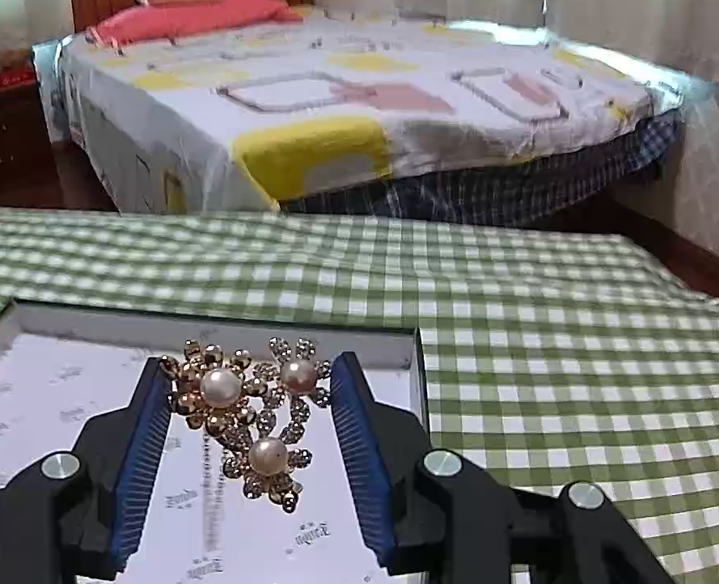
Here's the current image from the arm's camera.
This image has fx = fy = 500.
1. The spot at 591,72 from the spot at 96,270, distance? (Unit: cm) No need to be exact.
136 cm
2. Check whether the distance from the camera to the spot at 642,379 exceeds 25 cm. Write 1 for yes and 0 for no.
1
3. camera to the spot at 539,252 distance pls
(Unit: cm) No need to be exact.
54 cm
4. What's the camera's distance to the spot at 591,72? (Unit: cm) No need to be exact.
122 cm
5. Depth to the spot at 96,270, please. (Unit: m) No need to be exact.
0.44 m
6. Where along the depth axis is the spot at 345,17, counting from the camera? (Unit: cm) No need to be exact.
214 cm
